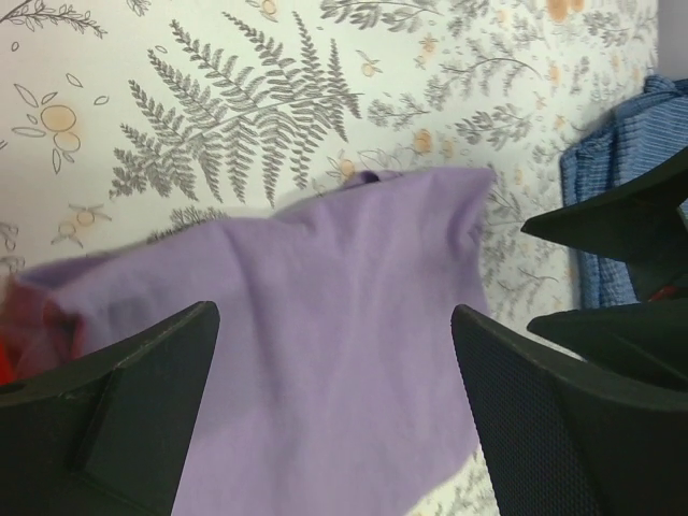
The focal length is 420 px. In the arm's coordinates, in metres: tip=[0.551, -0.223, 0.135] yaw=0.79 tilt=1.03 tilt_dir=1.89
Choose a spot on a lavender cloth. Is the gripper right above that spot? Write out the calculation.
Lavender cloth: at (335, 414)
Going straight down, the gripper lands at: (238, 296)
Error right in the picture ≈ 0.063 m
Error up in the picture ≈ -0.075 m
Picture right, in the arm's axes = (cos(yaw), sin(yaw)) = (cos(0.79), sin(0.79)) = (0.704, 0.710)
Picture up, in the arm's axes = (-sin(yaw), cos(yaw)) = (-0.710, 0.704)
Move = error right * picture right + error up * picture up = 0.063 * (0.704, 0.710) + (-0.075) * (-0.710, 0.704) = (0.098, -0.008) m
New position = tip + move = (0.551, -0.223) + (0.098, -0.008) = (0.649, -0.231) m
Length of the move = sqrt(0.098^2 + (-0.008)^2) = 0.098 m
Lined up (within 0.02 m)? 0.098 >= 0.02, so no
